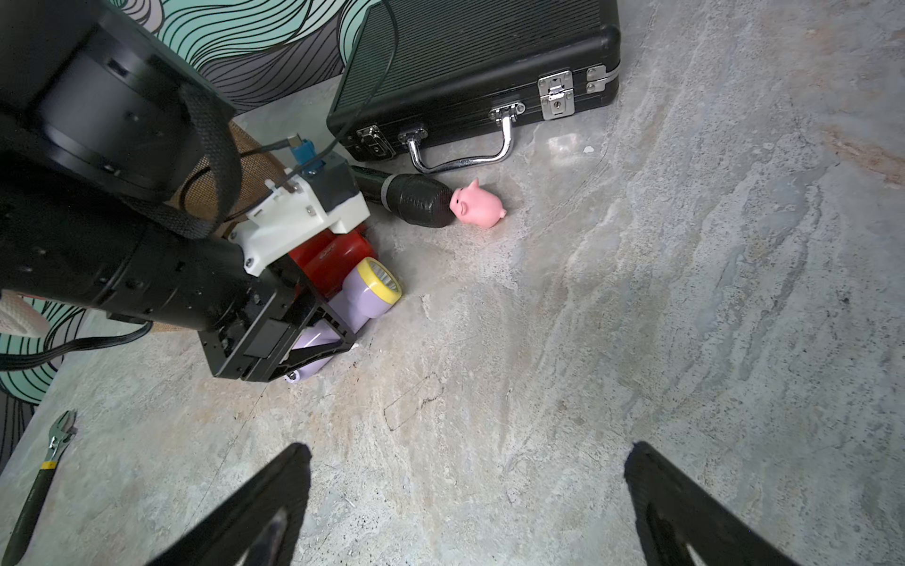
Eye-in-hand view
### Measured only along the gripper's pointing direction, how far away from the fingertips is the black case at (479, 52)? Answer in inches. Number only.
11.6

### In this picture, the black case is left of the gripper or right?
right

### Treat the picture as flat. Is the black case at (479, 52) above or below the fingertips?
above

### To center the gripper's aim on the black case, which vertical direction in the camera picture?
up

